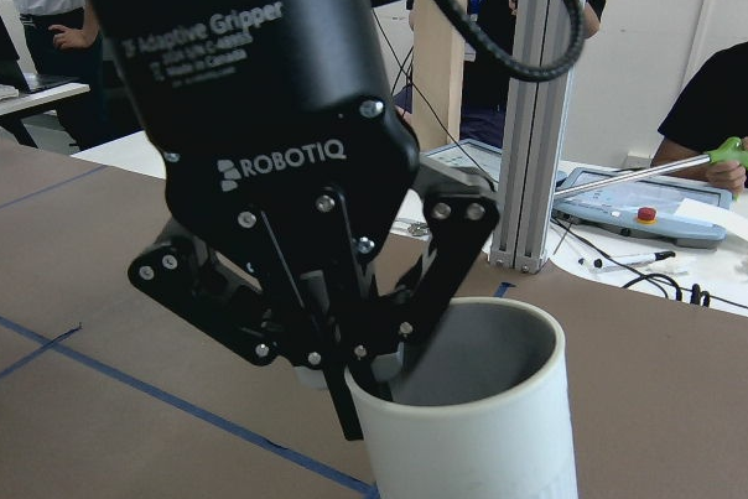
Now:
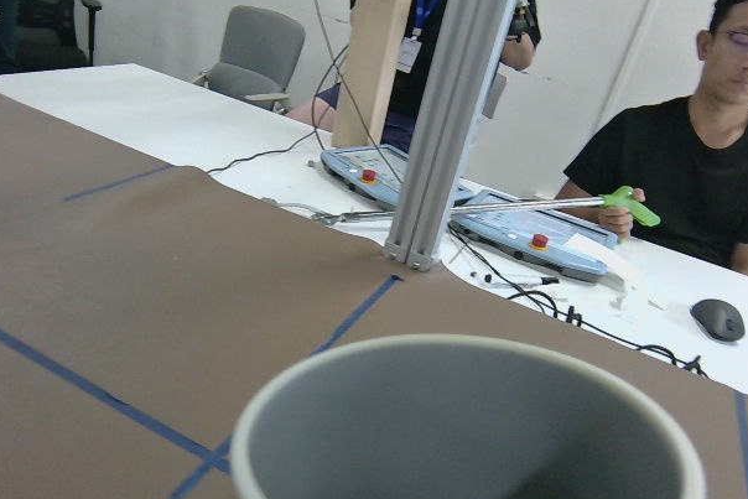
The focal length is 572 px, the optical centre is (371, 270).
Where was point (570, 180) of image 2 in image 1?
[666, 138]
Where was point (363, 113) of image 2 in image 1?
[439, 114]
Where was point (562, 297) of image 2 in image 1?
[681, 271]
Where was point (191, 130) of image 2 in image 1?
hidden
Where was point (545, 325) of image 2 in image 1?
[672, 312]
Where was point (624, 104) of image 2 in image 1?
[714, 43]
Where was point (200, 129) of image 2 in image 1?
hidden
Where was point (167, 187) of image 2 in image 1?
hidden
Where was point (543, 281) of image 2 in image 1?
[657, 257]
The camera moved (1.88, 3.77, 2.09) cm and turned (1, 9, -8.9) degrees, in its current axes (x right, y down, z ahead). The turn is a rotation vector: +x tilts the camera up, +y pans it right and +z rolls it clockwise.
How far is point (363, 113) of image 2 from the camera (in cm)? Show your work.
In image 1: (439, 114)
Lens distortion: small
With the camera's turn undone = (439, 114) rotated by (-1, -9, 8.9) degrees = (371, 131)
Parallax in y = 131 - 113 = 18 px
Pixels from centre = 131 - 270 = -139 px
Depth = (focal length * move down - pixels from centre * move ahead) / parallax = (572 * 3.77 - (-139) * 2.09) / 18 = (2156.44 - (-290.51)) / 18 = 2446.95 / 18 = 135.9 cm
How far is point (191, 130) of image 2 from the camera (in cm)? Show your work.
In image 1: hidden, so can't triangulate
Depth ~ 131.9 cm
